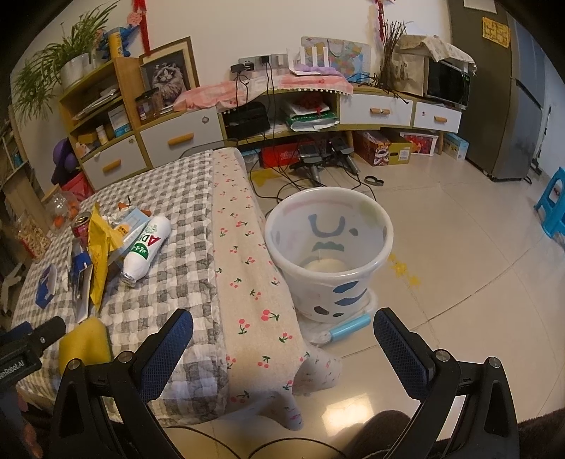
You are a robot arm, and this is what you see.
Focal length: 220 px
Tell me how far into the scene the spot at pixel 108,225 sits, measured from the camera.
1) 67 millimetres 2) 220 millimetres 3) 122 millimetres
2) 220 millimetres
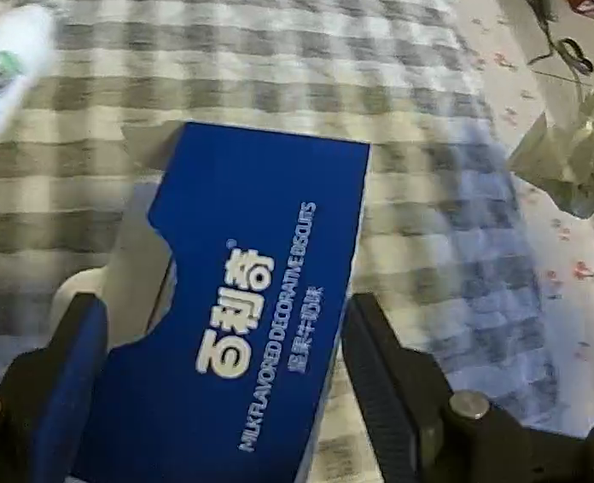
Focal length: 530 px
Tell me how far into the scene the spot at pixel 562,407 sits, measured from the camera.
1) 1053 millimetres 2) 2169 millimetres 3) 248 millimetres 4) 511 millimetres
3) 248 millimetres
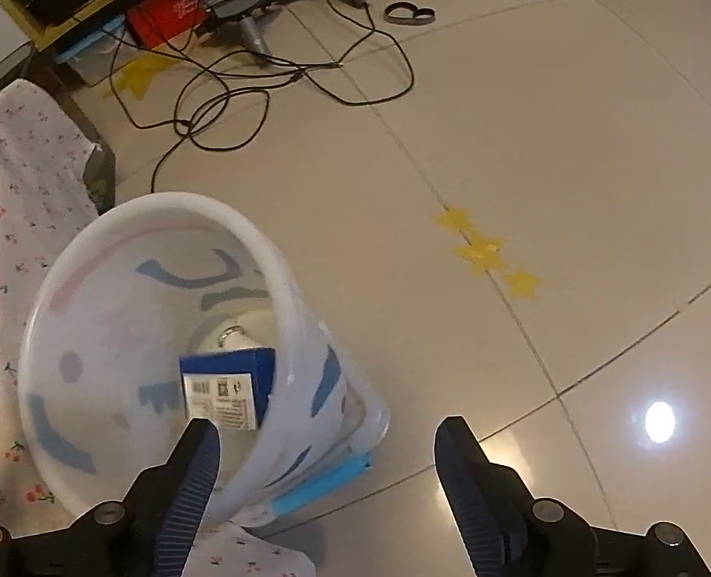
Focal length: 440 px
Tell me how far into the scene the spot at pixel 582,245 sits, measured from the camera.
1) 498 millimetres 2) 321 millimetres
1) 498 millimetres
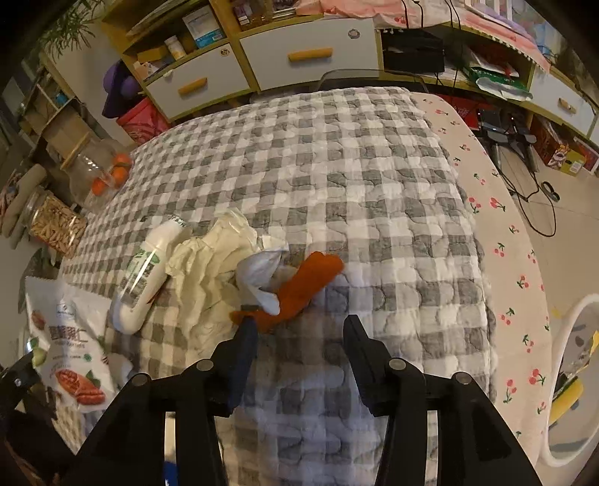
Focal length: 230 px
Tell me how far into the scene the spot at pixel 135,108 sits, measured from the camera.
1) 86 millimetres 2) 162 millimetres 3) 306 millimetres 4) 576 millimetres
4) 576 millimetres
